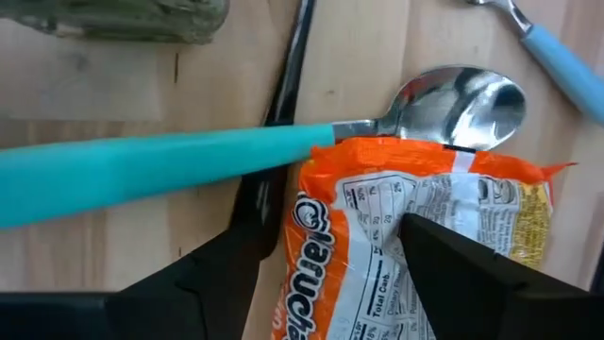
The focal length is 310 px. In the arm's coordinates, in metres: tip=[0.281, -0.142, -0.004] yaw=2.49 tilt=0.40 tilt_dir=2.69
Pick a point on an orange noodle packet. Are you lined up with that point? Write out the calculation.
Orange noodle packet: pixel (377, 260)
Spot straight below the gripper: (332, 225)
Offset right in the image ≈ 0.006 m
Offset up in the image ≈ -0.005 m
Image right, in the arm's axes = (cos(yaw), sin(yaw)) = (cos(2.49), sin(2.49)) = (-0.795, 0.606)
Image up, in the arm's axes = (-sin(yaw), cos(yaw)) = (-0.606, -0.795)
Move = offset right × image right + offset up × image up = 0.006 × (-0.795, 0.606) + (-0.005) × (-0.606, -0.795) = (-0.002, 0.008) m
Target = tip + move = (0.281, -0.142) + (-0.002, 0.008) = (0.279, -0.134) m
Length of the move = √((-0.002)² + 0.008²) = 0.008 m
Lined up (within 0.02 m)? 0.008 < 0.02, so yes
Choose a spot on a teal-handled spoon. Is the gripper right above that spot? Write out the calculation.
Teal-handled spoon: pixel (170, 165)
Spot straight below the gripper: (332, 225)
Offset right in the image ≈ -0.051 m
Offset up in the image ≈ 0.028 m
Image right, in the arm's axes = (cos(yaw), sin(yaw)) = (cos(2.49), sin(2.49)) = (-0.795, 0.606)
Image up, in the arm's axes = (-sin(yaw), cos(yaw)) = (-0.606, -0.795)
Move = offset right × image right + offset up × image up = -0.051 × (-0.795, 0.606) + 0.028 × (-0.606, -0.795) = (0.024, -0.053) m
Target = tip + move = (0.281, -0.142) + (0.024, -0.053) = (0.305, -0.195) m
Length of the move = √(0.024² + (-0.053)²) = 0.058 m
Lined up (within 0.02 m)? 0.058 ≥ 0.02, so no
